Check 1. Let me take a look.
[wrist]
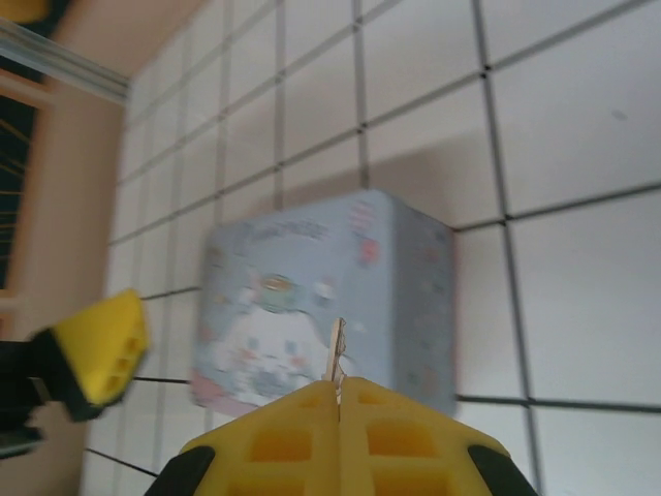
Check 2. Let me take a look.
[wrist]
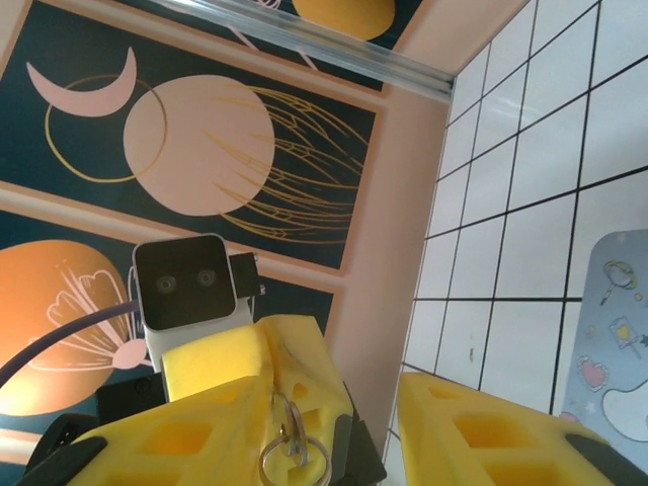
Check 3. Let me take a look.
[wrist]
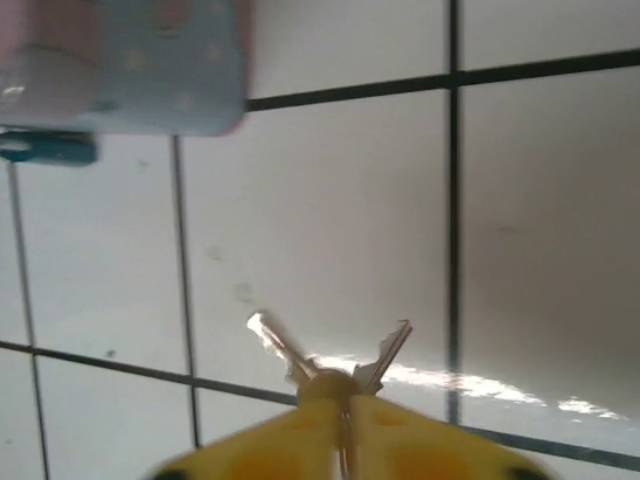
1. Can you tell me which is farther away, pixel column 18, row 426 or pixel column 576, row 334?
Pixel column 18, row 426.
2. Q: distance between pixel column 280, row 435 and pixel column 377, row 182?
3.3 inches.
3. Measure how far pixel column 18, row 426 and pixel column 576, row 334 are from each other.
10.3 inches.
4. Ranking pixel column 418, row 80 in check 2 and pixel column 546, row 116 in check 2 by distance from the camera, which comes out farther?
Pixel column 418, row 80 in check 2.
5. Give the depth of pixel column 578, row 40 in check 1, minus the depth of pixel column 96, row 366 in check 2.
-15.2 inches.
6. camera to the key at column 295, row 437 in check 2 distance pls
4.2 inches.
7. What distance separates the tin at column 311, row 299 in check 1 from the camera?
8.8 inches.
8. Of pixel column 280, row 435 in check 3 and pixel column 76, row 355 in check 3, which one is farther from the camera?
Pixel column 76, row 355 in check 3.
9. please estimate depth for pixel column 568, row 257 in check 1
8.3 inches.
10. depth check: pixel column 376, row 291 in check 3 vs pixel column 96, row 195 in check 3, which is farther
Pixel column 96, row 195 in check 3.
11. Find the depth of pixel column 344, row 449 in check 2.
4.9 inches.
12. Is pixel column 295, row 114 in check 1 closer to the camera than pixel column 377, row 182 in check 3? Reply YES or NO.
NO.
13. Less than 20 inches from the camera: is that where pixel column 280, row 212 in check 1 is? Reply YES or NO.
YES.
